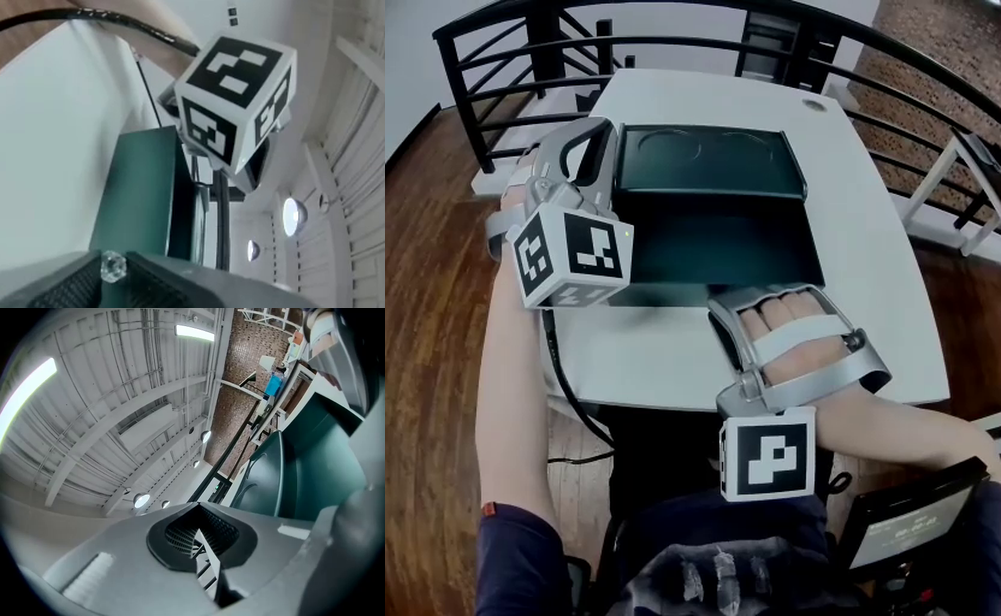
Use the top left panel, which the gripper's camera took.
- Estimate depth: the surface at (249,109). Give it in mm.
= 94
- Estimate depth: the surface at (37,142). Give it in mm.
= 62
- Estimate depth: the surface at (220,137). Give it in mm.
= 115
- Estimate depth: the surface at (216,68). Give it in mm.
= 109
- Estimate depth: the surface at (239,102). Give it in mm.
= 96
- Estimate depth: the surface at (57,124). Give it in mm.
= 77
